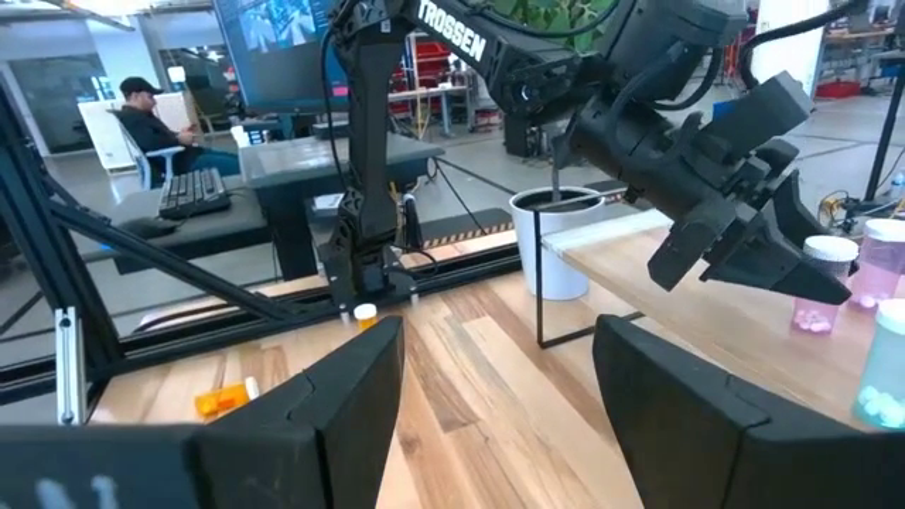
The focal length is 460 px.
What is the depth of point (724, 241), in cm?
29.1
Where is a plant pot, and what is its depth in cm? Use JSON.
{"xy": [563, 282], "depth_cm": 65.5}
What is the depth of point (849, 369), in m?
0.273
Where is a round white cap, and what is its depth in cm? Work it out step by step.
Position in the image: (827, 248)
Opposite edges: (805, 246), (857, 251)
Span in pixels = √((857 - 805)² + (251 - 246)²) = 52 px
Real span ≈ 3.2 cm
Depth = focal length · real span / span in pixels = 460 · 3.2 / 52 = 28.3 cm
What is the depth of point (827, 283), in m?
0.282
